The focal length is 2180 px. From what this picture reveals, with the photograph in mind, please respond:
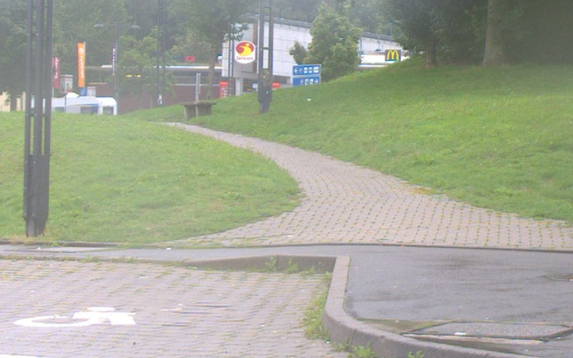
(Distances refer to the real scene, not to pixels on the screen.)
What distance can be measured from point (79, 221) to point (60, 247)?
1988 millimetres

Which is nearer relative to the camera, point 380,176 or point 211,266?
point 211,266

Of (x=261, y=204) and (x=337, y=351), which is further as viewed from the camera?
(x=261, y=204)

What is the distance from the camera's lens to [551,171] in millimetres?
27818

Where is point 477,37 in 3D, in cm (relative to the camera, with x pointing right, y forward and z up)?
(443, 5064, 327)

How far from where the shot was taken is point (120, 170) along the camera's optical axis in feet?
87.7

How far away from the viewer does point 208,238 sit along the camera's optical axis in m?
22.6

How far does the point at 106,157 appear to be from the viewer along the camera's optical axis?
1085 inches

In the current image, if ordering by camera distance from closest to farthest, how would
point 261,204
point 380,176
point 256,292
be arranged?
1. point 256,292
2. point 261,204
3. point 380,176

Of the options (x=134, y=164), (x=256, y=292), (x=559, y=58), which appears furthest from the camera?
(x=559, y=58)

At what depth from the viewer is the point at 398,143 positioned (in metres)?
34.7

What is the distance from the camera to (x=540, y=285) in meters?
16.5

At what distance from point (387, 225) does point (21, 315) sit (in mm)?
7259

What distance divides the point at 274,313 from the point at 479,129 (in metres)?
17.1

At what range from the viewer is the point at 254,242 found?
22.1 m

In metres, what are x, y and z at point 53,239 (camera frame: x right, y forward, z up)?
(-2.46, 22.91, -0.64)

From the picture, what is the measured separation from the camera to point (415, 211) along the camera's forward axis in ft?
79.4

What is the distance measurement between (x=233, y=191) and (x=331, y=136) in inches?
499

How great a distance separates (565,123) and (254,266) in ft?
42.0

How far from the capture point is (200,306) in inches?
661

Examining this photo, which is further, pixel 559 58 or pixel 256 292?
pixel 559 58

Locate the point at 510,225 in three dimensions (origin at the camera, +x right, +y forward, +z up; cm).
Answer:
(231, 2254, -47)

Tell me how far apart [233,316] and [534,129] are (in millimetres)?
15926
